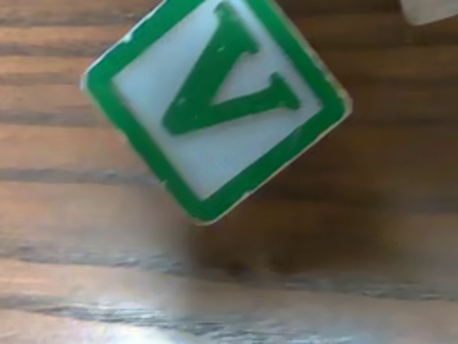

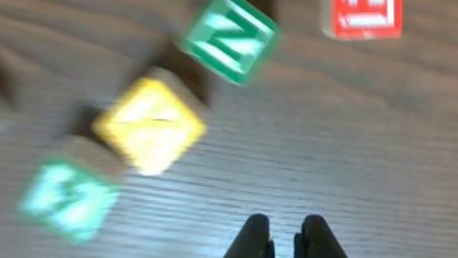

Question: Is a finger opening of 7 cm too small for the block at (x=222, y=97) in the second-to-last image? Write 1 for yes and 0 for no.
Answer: 0

